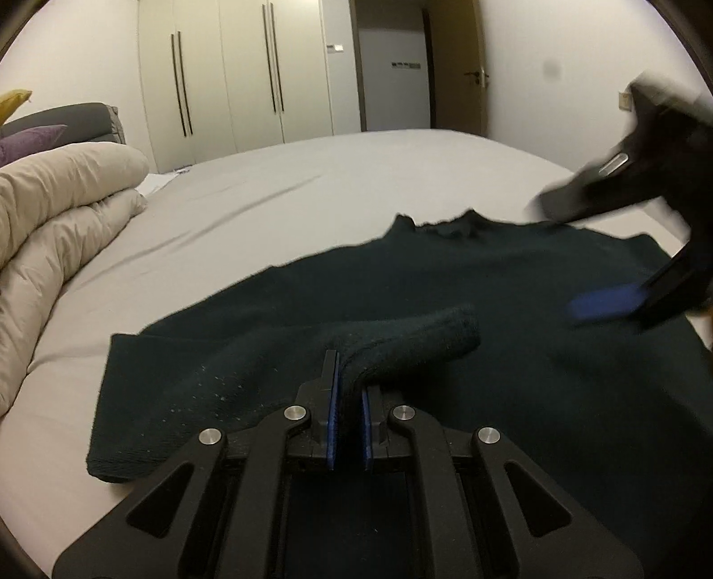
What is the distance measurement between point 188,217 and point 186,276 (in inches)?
8.80

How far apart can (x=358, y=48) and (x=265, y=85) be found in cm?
105.4

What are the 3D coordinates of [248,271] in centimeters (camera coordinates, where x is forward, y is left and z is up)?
(25.8, 10.6, 1.8)

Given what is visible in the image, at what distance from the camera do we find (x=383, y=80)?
8.097 feet

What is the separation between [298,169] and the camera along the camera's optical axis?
58.2 cm

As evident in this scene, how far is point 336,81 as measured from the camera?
194.0 cm

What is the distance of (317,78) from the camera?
1.661 metres

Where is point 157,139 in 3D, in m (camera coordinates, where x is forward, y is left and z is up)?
(1.561, 1.604, 1.210)

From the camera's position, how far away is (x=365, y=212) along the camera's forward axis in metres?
0.346

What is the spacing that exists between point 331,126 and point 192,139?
1.136 meters

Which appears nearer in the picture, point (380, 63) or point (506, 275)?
point (506, 275)

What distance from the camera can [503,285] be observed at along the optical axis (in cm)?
19.5

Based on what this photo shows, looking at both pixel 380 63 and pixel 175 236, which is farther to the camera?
pixel 380 63

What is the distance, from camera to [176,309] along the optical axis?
0.716 ft

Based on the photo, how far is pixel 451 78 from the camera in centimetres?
201.6

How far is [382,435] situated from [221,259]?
273mm

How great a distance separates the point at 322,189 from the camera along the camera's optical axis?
17.29 inches

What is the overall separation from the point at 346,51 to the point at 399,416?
2.784 metres

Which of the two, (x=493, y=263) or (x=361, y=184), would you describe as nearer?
(x=493, y=263)

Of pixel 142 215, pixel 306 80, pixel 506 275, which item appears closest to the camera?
pixel 506 275

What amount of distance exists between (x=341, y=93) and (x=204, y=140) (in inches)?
49.38

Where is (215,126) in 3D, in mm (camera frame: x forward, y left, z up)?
(1673, 1085, 1260)

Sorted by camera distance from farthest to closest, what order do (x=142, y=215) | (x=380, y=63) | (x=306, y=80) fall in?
(x=380, y=63) → (x=306, y=80) → (x=142, y=215)
